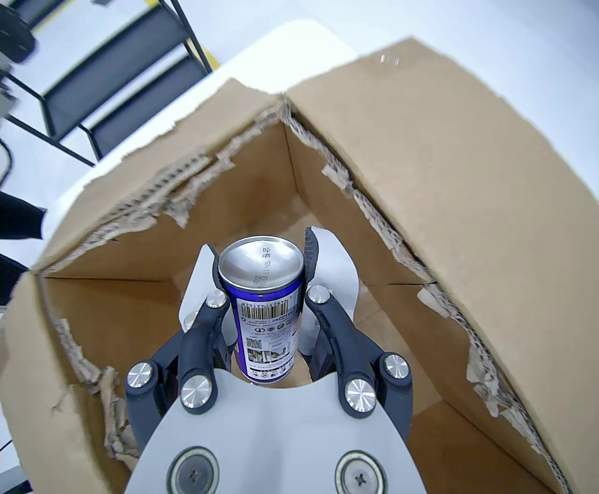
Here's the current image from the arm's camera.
the point at (427,187) observed depth	12.0 cm
distance between the point at (103,50) and the open box near (421,164)	148.6 cm
viewer distance to the point at (148,243)	19.8 cm
the open box near (421,164) distance from viewpoint	12.3 cm
